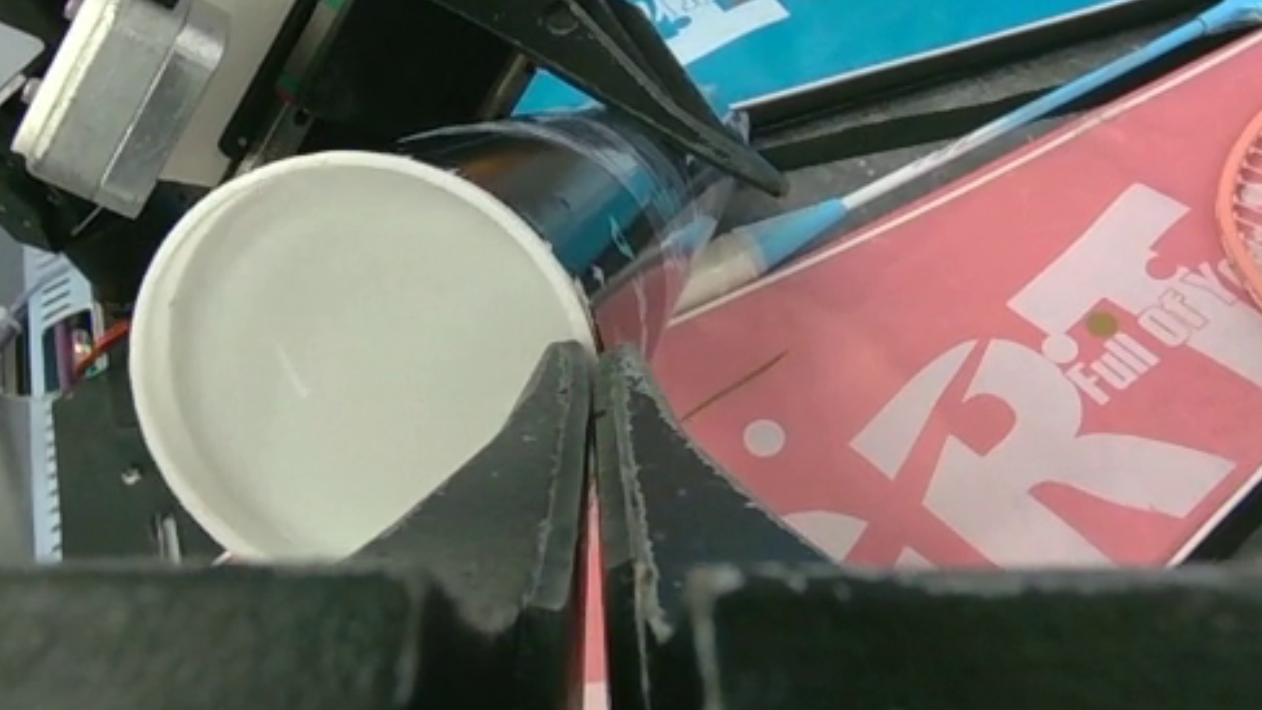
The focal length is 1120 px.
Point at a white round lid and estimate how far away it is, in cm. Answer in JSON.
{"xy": [356, 296], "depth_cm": 15.8}
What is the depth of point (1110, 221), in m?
0.46
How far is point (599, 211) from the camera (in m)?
0.19
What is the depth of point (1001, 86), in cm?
53.6
